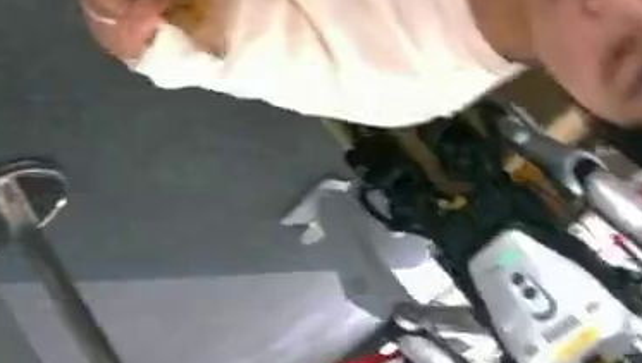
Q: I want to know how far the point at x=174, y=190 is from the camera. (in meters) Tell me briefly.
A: It's 2.60 m away.
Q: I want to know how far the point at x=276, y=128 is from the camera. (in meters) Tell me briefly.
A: It's 2.70 m away.
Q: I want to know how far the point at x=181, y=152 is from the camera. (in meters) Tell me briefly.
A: It's 2.43 m away.
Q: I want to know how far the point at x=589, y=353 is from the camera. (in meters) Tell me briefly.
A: It's 1.79 m away.
